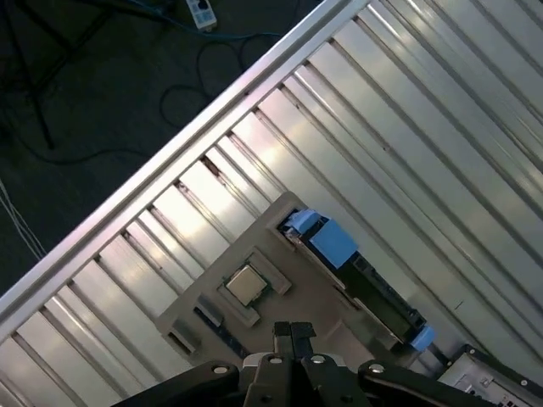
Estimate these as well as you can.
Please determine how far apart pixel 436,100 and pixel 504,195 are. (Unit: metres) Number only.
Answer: 0.135
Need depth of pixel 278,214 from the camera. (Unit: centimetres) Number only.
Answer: 36.3
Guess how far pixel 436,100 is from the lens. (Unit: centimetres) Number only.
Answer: 38.6
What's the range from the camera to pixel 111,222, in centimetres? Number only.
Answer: 36.8
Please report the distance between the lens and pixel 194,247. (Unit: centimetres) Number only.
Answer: 37.0
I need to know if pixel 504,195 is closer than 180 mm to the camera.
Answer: no
